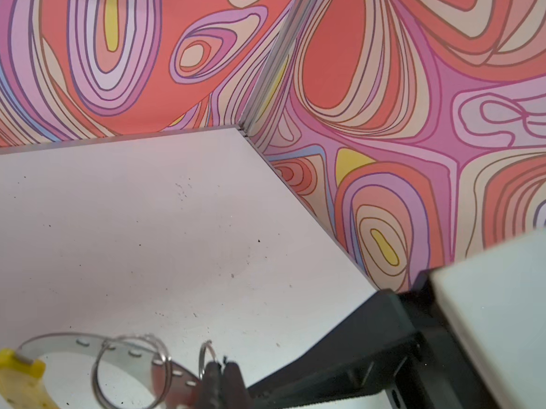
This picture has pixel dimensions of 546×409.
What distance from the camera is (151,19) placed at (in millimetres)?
590

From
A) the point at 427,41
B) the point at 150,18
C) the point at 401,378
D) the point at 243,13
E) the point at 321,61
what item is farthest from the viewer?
the point at 321,61

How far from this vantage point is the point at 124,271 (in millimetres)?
488

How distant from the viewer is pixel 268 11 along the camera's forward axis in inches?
30.78

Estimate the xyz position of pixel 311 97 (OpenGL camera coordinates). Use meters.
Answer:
(0.095, 0.264, -0.857)

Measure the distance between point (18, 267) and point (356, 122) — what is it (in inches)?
29.03

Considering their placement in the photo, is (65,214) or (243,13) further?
(243,13)

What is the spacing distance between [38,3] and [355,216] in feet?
2.546

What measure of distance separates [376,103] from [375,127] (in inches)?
1.94

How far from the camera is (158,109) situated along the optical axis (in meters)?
0.746

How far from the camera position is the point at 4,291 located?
380 mm

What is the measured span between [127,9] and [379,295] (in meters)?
0.637

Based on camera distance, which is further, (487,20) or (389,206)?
(389,206)

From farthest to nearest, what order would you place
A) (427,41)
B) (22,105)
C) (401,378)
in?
1. (427,41)
2. (22,105)
3. (401,378)

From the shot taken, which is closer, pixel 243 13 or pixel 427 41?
pixel 427 41

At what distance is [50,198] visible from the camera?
501mm

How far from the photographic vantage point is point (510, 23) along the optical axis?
1.962ft

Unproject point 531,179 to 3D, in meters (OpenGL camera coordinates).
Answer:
(0.436, 0.040, -0.627)

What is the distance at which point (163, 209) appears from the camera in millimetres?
614

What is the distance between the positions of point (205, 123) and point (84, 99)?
1.177 ft

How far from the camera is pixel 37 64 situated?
49.3 centimetres

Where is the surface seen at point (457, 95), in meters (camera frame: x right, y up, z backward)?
(0.339, 0.194, -0.665)

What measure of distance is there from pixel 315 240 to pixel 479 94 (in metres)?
0.405
